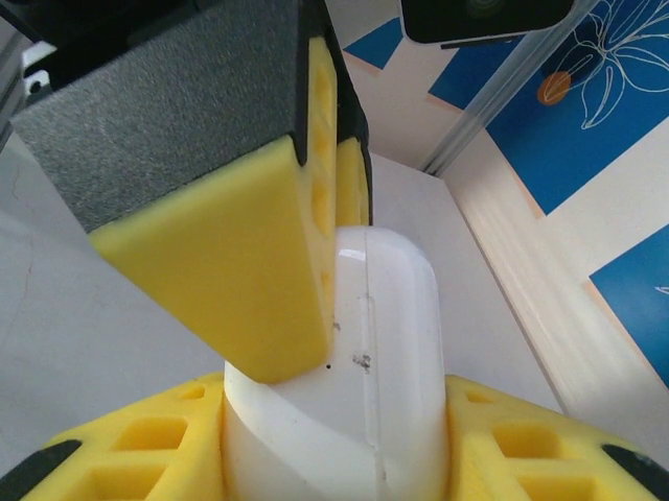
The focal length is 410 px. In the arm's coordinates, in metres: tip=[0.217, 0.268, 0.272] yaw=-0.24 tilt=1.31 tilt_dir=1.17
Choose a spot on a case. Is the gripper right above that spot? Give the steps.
Case: pixel (387, 346)
Spot straight below the gripper: (338, 397)
Gap right in the picture ≈ -0.005 m, after correcting for the viewing angle (in raw pixels, the point is right of the landing spot)
Gap up in the picture ≈ -0.001 m
Picture right, in the arm's axes = (cos(yaw), sin(yaw)) = (cos(-0.24), sin(-0.24)) = (0.971, -0.238)
Picture up, in the arm's axes = (-sin(yaw), cos(yaw)) = (0.238, 0.971)
Move = gap right × picture right + gap up × picture up = -0.005 × (0.971, -0.238) + (-0.001) × (0.238, 0.971) = (-0.005, 0.000) m
Goal = tip + move = (0.217, 0.268) + (-0.005, 0.000) = (0.212, 0.268) m
Length of the move = √((-0.005)² + 0.000²) = 0.005 m
Lined up (within 0.02 m)? 0.005 < 0.02, so yes
